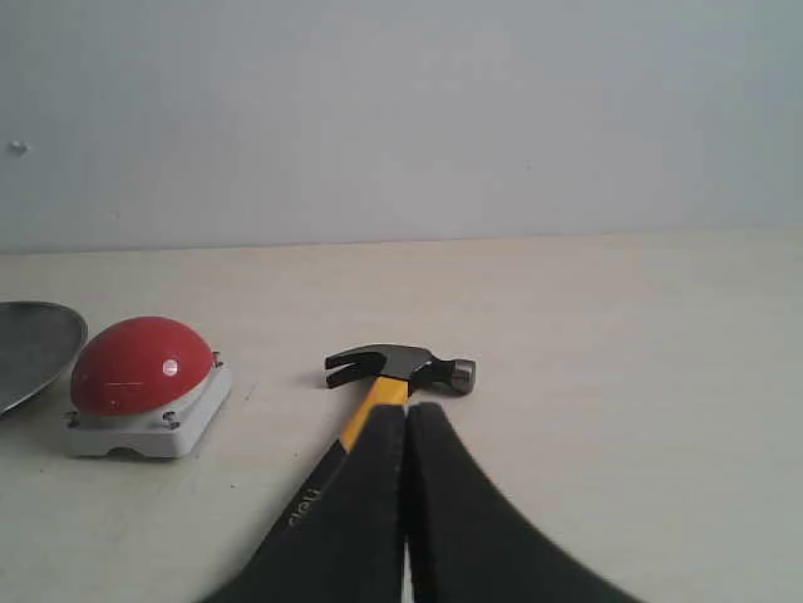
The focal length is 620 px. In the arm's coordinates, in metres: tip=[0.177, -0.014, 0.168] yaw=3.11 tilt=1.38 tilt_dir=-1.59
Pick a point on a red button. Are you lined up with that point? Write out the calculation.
Red button: at (139, 364)
Where the gripper would land if it went straight down: below the picture
Gap right in the picture ≈ -0.174 m
Gap up in the picture ≈ 0.230 m
Picture right, in the arm's axes = (cos(yaw), sin(yaw)) = (cos(3.11), sin(3.11)) = (-1.000, 0.032)
Picture up, in the arm's axes = (-sin(yaw), cos(yaw)) = (-0.032, -1.000)
Move = gap right × picture right + gap up × picture up = -0.174 × (-1.000, 0.032) + 0.230 × (-0.032, -1.000) = (0.167, -0.236) m
New position = tip + move = (0.177, -0.014) + (0.167, -0.236) = (0.344, -0.250) m
Distance to move = √(0.167² + (-0.236)²) = 0.289 m
Lined up (within 0.02 m)? 0.289 ≥ 0.02, so no
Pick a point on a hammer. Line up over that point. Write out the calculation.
Hammer: at (399, 367)
Where the gripper would land if it went straight down: below the picture
Gap right in the picture ≈ -0.008 m
Gap up in the picture ≈ 0.263 m
Picture right, in the arm's axes = (cos(yaw), sin(yaw)) = (cos(3.11), sin(3.11)) = (-1.000, 0.032)
Picture up, in the arm's axes = (-sin(yaw), cos(yaw)) = (-0.032, -1.000)
Move = gap right × picture right + gap up × picture up = -0.008 × (-1.000, 0.032) + 0.263 × (-0.032, -1.000) = (0.000, -0.263) m
New position = tip + move = (0.177, -0.014) + (0.000, -0.263) = (0.177, -0.277) m
Distance to move = √(0.000² + (-0.263)²) = 0.263 m
Lined up already (within 0.02 m)? 0.263 ≥ 0.02, so no
